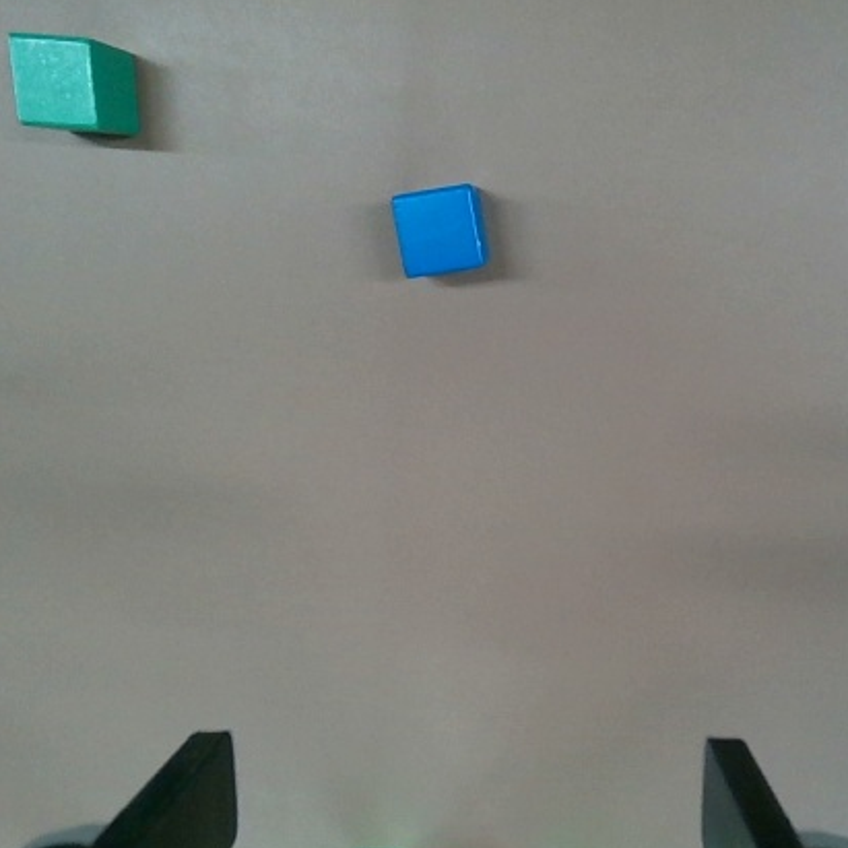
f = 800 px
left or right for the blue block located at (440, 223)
left
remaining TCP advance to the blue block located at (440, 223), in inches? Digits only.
13.2
